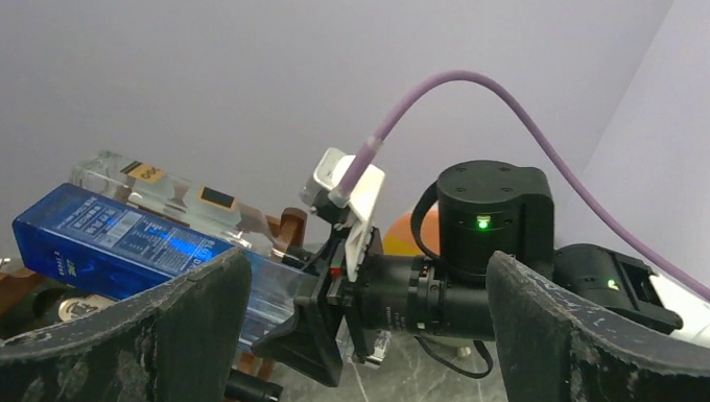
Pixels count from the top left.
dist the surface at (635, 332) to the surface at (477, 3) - 79.1 cm
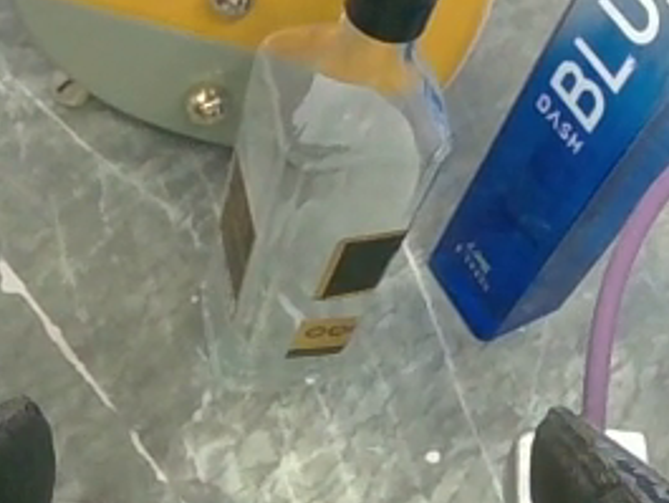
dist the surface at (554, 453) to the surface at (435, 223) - 49.9 cm
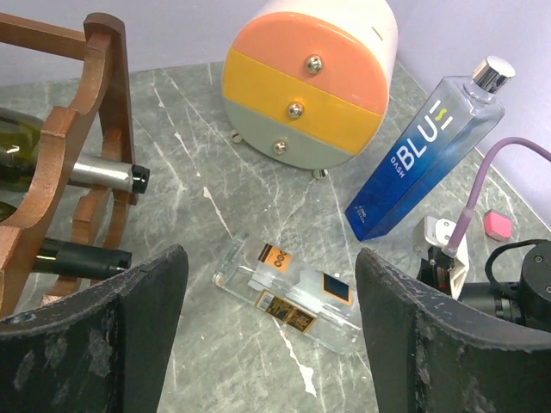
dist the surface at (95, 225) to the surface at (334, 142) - 33.8 cm
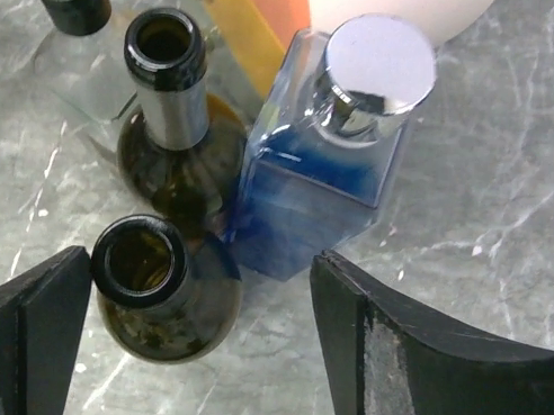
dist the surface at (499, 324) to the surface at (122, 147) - 36.6 cm
